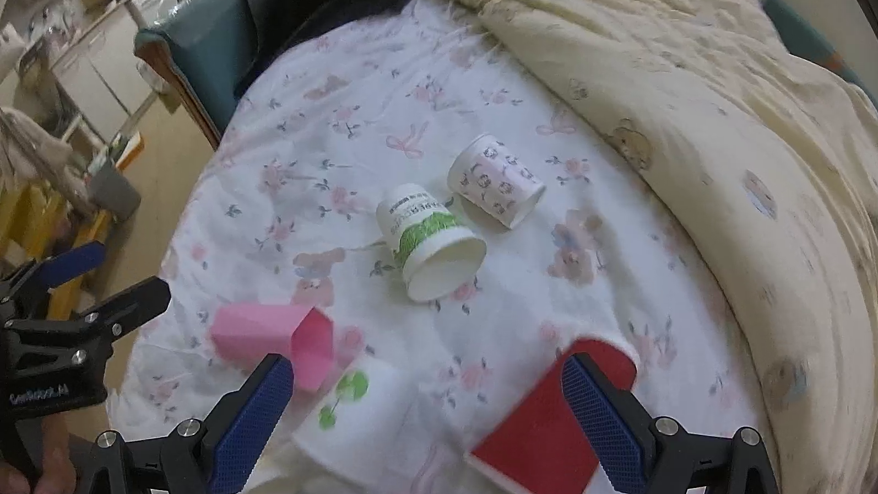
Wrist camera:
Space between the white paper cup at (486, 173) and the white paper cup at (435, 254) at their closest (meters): 0.030
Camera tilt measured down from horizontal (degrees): 62
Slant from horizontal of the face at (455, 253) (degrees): 85
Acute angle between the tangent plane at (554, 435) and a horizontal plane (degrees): 24
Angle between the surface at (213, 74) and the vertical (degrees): 0
